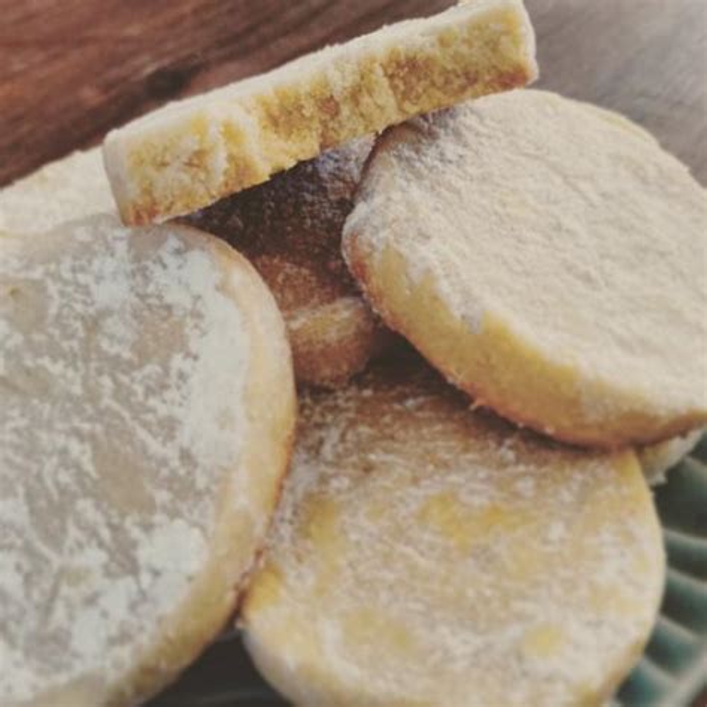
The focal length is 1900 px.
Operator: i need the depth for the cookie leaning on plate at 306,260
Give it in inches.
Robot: Roughly 10.6 inches from the viewpoint.
